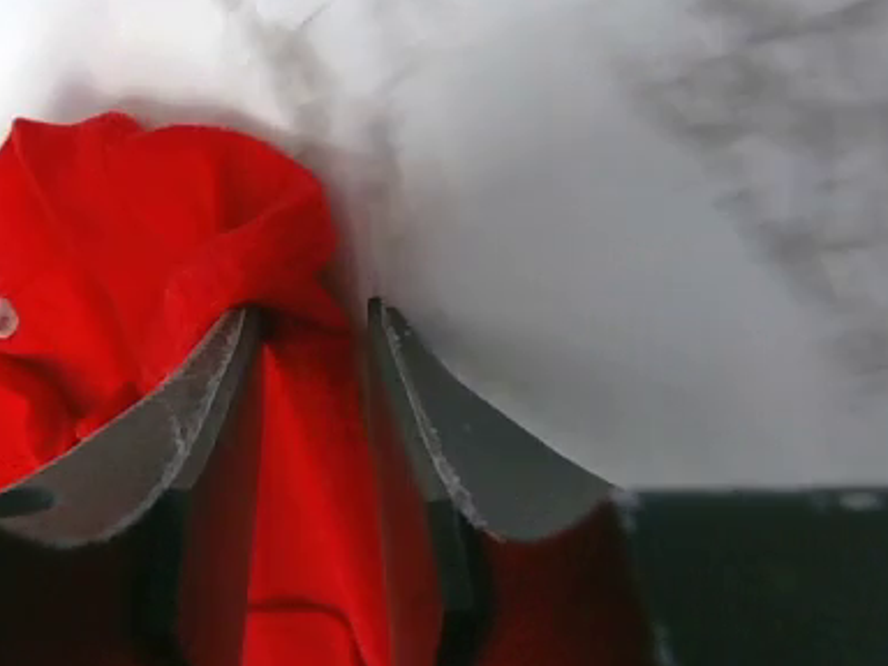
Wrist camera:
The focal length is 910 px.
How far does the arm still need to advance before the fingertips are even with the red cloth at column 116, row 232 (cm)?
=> 4.5
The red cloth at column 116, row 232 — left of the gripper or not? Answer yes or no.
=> yes
